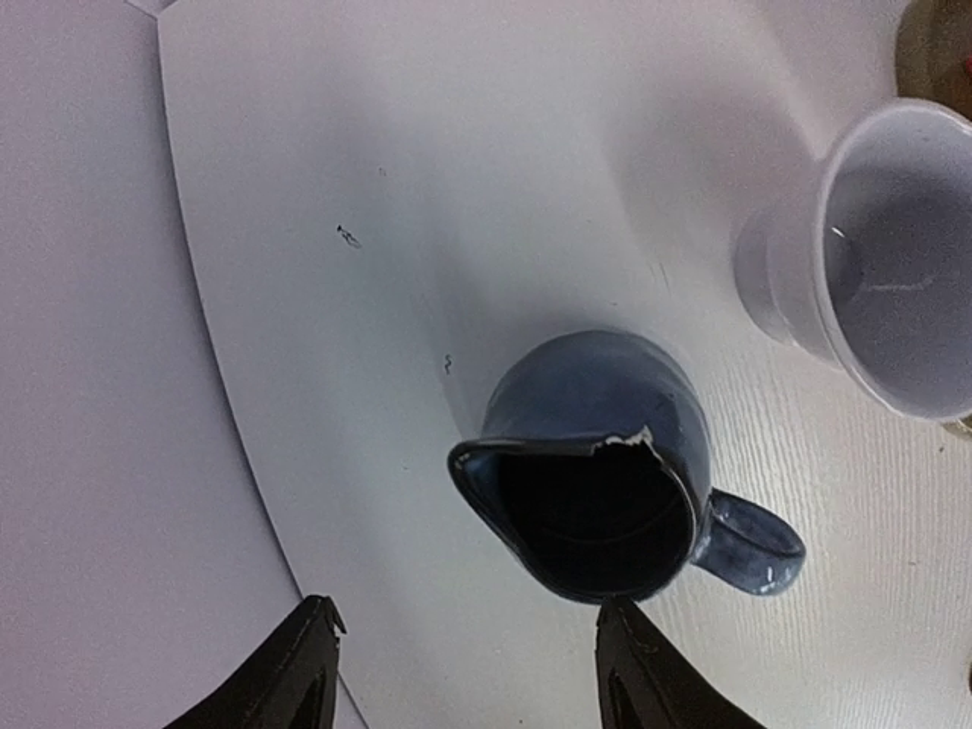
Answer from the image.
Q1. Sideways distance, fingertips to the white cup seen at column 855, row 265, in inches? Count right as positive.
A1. +6.0

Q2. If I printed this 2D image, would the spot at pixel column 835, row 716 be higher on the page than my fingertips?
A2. no

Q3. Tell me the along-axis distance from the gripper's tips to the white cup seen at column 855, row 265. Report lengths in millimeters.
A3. 102

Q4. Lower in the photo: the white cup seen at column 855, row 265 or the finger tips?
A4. the finger tips

